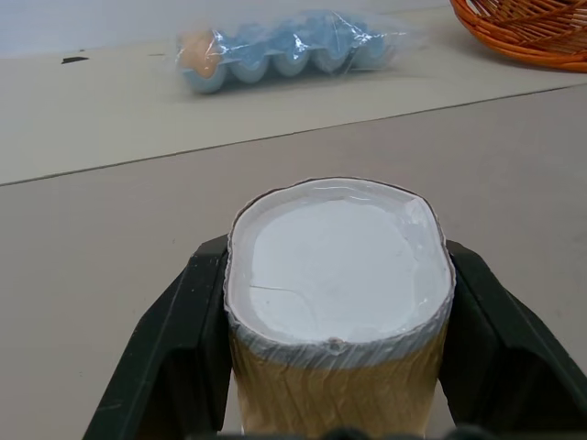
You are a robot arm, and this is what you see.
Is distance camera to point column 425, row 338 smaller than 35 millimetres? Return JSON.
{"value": false}

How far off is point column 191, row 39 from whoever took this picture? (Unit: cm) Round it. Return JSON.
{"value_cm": 37}

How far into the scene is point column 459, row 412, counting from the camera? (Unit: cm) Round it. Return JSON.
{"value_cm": 7}

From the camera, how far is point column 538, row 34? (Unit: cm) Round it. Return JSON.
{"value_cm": 37}

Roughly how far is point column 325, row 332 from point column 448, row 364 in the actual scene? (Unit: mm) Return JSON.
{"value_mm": 31}

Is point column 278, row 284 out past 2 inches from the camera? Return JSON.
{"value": true}

